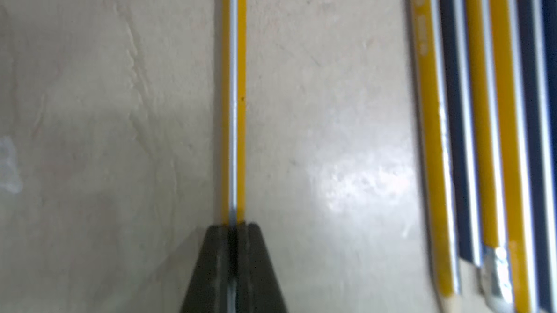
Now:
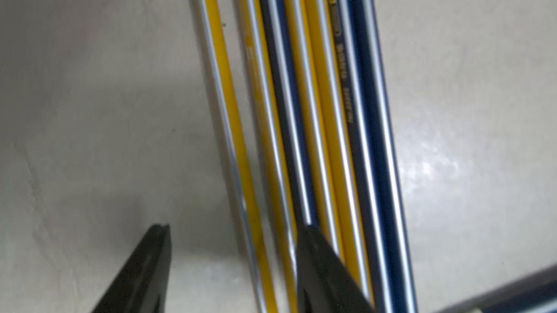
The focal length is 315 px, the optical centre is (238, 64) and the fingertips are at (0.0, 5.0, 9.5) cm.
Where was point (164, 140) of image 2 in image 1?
[296, 12]
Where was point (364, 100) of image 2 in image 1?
out of view
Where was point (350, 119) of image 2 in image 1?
out of view
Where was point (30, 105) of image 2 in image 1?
out of view
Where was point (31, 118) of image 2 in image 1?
out of view
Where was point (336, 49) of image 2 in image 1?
out of view
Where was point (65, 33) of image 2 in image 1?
out of view
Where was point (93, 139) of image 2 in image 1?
[213, 6]
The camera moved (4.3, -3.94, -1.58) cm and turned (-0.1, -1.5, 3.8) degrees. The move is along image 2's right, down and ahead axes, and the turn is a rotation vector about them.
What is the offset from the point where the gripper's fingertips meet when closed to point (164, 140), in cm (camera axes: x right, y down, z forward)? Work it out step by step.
Same point in image 1: (296, 12)
Lens distortion: small
Without the rotation = (296, 12) rotated by (0.1, 1.5, -3.8) degrees = (301, 7)
Shift in x = 301 - 164 = 137 px
Pixels from centre = 301 - 238 = 63 px
Depth = (focal length · move right - pixels from centre · move ahead) / shift = (315 · 4.3 - 63 · (-1.58)) / 137 = (1354.5 - (-99.54)) / 137 = 1454.04 / 137 = 10.6 cm
Right of the camera ≈ -2.5 cm
Down from the camera ≈ 2.4 cm
Offset = (right, down, depth) - fingertips = (-2.5, 2.4, 10.6) - (0.0, 5.0, 9.5) = (-2.5, -2.6, 1.1) cm
Between the fingers? no
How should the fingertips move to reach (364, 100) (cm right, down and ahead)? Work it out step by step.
Same point in image 1: out of view, so can't triangulate
Depth ≈ 10.3 cm
Right of the camera = (x - centre x) · depth / focal length = (364 - 238) · 10.3 / 315 = 4.1 cm
Down from the camera = (y - centre y) · depth / focal length = (100 - 64) · 10.3 / 315 = 1.2 cm
Offset = (right, down, depth) - fingertips = (4.1, 1.2, 10.3) - (0.0, 5.0, 9.5) = (4.1, -3.8, 0.8) cm
Between the fingers? no
